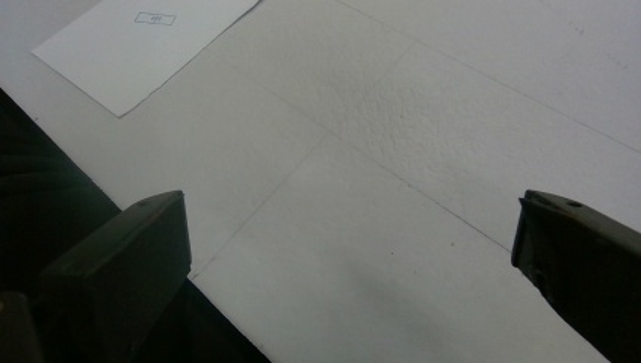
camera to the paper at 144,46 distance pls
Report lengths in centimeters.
22.7 cm
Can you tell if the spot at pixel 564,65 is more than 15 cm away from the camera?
yep
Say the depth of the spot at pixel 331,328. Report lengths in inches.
5.9 in
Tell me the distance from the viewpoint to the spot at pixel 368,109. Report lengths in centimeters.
19.7 cm
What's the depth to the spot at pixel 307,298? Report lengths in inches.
6.1 in
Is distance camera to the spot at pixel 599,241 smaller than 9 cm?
yep
